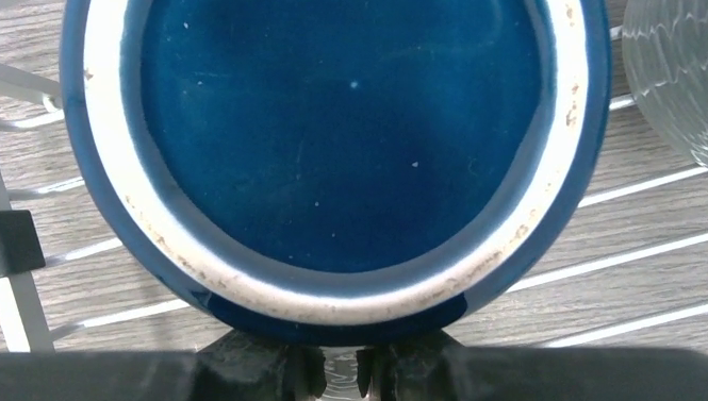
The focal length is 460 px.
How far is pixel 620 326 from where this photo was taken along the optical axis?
19.3 cm

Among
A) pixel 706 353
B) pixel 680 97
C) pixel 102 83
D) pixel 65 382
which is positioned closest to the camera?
pixel 65 382

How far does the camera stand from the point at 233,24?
0.080 meters

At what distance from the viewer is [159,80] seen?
8.0 centimetres

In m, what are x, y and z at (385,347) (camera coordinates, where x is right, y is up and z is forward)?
(0.006, -0.026, 0.081)

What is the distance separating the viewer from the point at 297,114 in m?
0.081

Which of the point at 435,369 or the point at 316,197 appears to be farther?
the point at 316,197

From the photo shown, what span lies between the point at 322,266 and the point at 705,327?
0.194 metres

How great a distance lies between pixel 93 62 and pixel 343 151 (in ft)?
0.142

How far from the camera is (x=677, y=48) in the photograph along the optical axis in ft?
0.391

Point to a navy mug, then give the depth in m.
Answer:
(331, 120), 0.081 m

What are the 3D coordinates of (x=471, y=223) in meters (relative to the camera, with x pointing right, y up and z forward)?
(0.021, -0.004, 0.081)

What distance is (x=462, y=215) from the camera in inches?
3.19

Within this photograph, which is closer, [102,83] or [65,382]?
[65,382]

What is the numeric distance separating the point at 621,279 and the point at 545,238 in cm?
14.2

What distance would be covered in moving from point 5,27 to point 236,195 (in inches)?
7.55

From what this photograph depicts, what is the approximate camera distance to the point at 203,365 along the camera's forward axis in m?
0.033

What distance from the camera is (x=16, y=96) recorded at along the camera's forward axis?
0.162 meters
